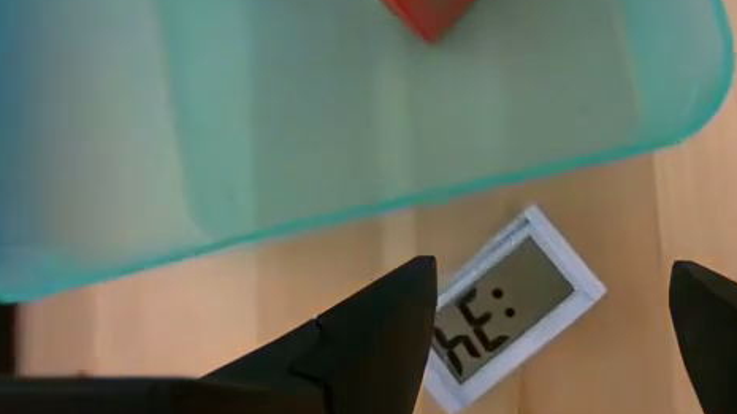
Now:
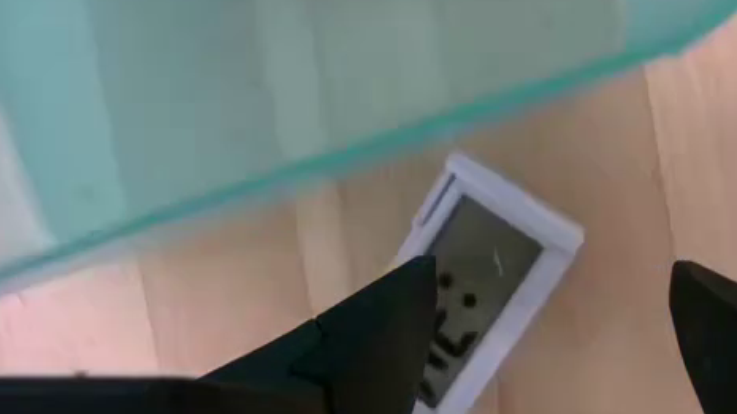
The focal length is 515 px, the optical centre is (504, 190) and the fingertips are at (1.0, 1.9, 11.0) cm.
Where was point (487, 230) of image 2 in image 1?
[537, 263]
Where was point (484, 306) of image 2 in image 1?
[520, 318]
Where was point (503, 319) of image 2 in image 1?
[536, 330]
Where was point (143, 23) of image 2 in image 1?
[290, 84]
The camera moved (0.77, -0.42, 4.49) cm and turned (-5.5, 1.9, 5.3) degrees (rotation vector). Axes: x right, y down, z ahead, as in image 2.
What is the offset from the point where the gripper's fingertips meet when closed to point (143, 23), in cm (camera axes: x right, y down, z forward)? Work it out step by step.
Same point in image 1: (290, 84)
Lens distortion: small
With the camera's turn undone = (290, 84) rotated by (5.5, -1.9, -5.3) degrees = (253, 51)
Disparity in x = 253 - 143 = 110 px
Pixels from centre = 253 - 504 = -251 px
Depth = (focal length * move right - pixels from centre * move ahead) / disparity = (515 * 0.77 - (-251) * 4.49) / 110 = (396.55 - (-1126.99)) / 110 = 1523.54 / 110 = 13.9 cm
Right of the camera ~ -9.9 cm
Down from the camera ~ -4.6 cm
From the fingertips = (right, down, depth) - fingertips = (-9.9, -4.6, 13.9) - (1.0, 1.9, 11.0) = (-10.9, -6.5, 2.9) cm
Between the fingers? no
